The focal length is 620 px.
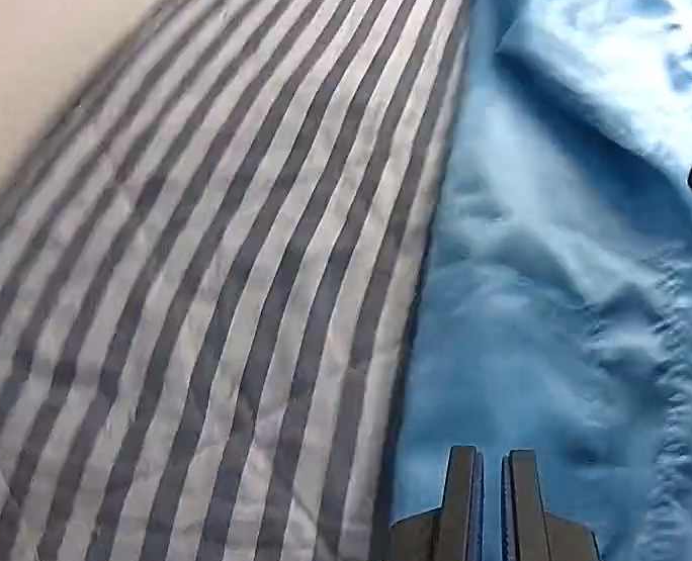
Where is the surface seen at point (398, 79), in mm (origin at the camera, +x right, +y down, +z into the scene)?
(28, -123, 370)

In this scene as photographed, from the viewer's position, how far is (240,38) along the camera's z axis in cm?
38.0

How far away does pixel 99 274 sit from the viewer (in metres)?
0.277

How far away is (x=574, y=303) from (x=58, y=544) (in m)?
0.251

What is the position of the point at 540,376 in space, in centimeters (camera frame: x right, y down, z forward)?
(8.3, 4.2, 26.0)

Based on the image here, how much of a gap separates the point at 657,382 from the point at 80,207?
11.62 inches

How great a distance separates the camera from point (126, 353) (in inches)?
10.09

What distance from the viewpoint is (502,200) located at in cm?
31.6

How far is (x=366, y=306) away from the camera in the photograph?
278 mm

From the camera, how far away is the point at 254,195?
30.7 centimetres

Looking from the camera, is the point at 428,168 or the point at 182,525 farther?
the point at 428,168

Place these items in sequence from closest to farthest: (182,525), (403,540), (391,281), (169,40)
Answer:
(403,540) → (182,525) → (391,281) → (169,40)

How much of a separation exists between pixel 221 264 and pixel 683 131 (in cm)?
32.1

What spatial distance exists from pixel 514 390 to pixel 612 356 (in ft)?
0.188

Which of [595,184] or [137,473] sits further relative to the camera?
[595,184]

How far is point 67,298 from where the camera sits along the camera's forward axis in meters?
0.269

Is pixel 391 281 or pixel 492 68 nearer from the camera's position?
pixel 391 281

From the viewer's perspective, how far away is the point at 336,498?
0.750 ft

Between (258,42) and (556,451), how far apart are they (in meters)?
0.297

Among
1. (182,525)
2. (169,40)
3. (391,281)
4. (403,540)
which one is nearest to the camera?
(403,540)

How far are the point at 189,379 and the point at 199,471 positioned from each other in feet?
0.129

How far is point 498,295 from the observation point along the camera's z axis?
28.0cm

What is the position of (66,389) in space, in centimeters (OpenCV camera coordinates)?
(-12.0, 4.3, 24.5)
